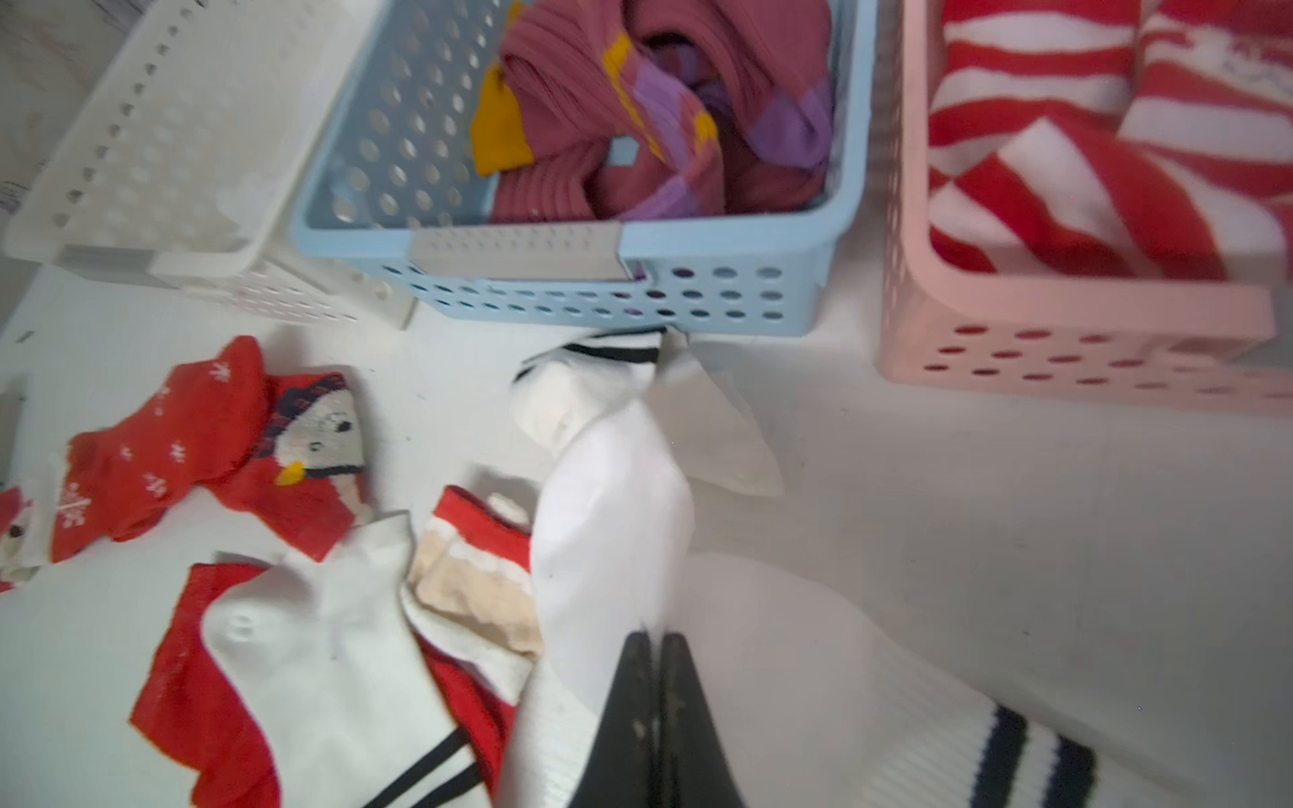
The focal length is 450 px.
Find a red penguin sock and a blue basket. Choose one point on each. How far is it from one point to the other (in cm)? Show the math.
Red penguin sock: pixel (298, 483), depth ≈ 20.5 cm
Blue basket: pixel (392, 203), depth ≈ 21.5 cm
Gap across the image ≈ 12.8 cm
Depth gap = 21.5 − 20.5 = 1.0 cm
Distance = √(gap across the image² + depth gap²) = √(12.8² + 1.0²) = 12.8 cm
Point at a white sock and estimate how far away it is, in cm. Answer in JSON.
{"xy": [312, 646], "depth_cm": 20.4}
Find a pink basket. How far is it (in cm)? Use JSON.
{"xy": [1034, 343], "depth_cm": 12.8}
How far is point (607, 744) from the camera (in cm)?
6.5
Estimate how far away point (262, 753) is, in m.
0.20
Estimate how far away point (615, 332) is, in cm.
21.2
